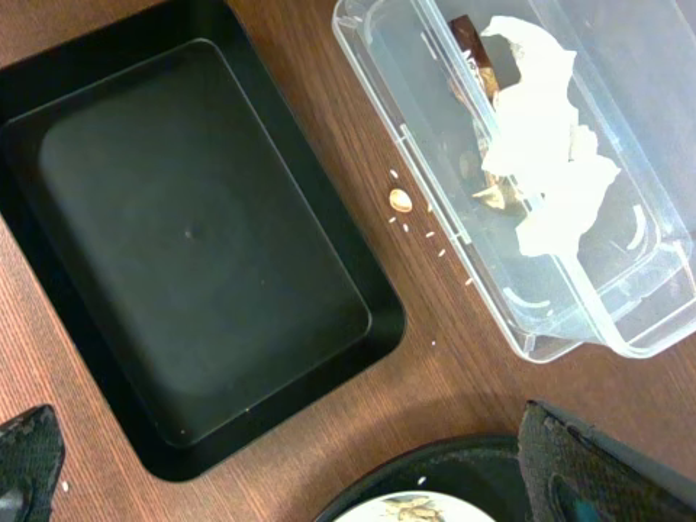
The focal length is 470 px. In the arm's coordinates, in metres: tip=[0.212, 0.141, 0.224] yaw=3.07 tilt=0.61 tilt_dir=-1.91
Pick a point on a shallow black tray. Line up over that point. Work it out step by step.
Shallow black tray: pixel (192, 231)
Going straight down, the gripper lands at: (230, 354)
Offset right in the image ~ -0.029 m
Offset up in the image ~ 0.085 m
Image right, in the arm's axes = (cos(yaw), sin(yaw)) = (cos(3.07), sin(3.07)) = (-0.997, 0.072)
Image up, in the arm's axes = (-sin(yaw), cos(yaw)) = (-0.072, -0.997)
Move = offset right * image right + offset up * image up = -0.029 * (-0.997, 0.072) + 0.085 * (-0.072, -0.997) = (0.023, -0.087) m
New position = tip + move = (0.212, 0.141) + (0.023, -0.087) = (0.235, 0.054) m
Distance to move = sqrt(0.023**2 + (-0.087)**2) = 0.090 m
Lined up to begin with (within 0.02 m)? 0.090 >= 0.02, so no
